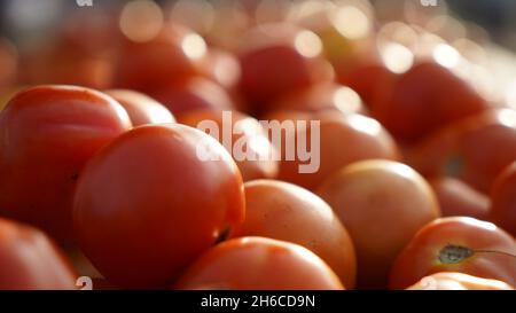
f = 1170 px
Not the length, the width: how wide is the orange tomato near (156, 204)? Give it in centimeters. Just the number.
6.0
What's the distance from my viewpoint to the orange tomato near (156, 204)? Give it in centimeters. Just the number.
39.8
